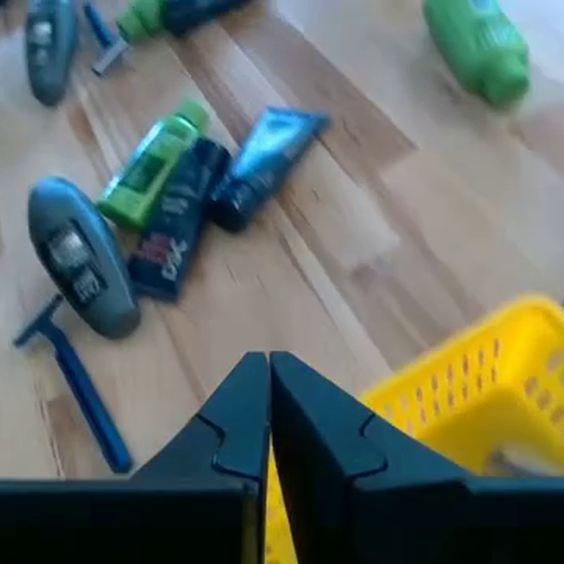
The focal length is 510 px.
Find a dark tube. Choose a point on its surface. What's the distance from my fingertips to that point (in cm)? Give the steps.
Where the fingertips would meet: at (275, 367), depth ≈ 10.9 cm
Dark tube: at (284, 133), depth ≈ 31.7 cm
Ahead = object depth − fingertip depth = 31.7 − 10.9 = 20.8 cm
Right of the fingertips ≈ 2.6 cm
Down from the fingertips ≈ -11.0 cm
Straight-line distance = √(ahead² + right² + down²) = √(20.8² + 2.6² + (-11.0)²) = 23.7 cm
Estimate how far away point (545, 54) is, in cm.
30.1
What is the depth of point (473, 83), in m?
0.293
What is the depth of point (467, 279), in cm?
25.0
